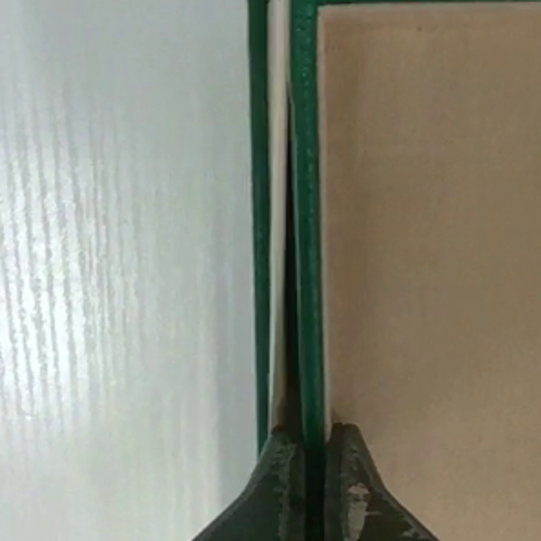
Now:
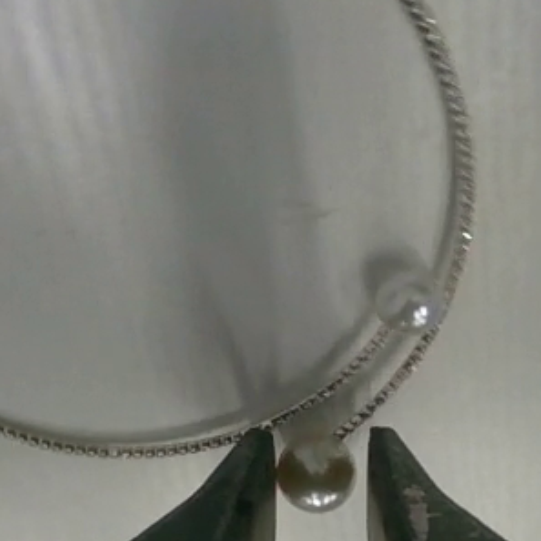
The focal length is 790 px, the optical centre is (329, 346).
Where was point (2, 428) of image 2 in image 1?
out of view
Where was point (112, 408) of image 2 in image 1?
out of view
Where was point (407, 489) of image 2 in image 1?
on the gripper
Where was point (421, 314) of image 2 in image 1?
out of view
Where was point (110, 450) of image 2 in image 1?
out of view
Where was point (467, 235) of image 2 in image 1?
out of view
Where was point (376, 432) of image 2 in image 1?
on the gripper
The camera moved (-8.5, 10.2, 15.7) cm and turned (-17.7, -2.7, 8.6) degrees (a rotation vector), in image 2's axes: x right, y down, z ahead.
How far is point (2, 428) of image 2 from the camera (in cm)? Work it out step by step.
Match in image 1: out of view, so can't triangulate
Depth: about 14.6 cm
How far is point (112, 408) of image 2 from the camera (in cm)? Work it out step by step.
Match in image 1: out of view, so can't triangulate
Depth: about 14.6 cm
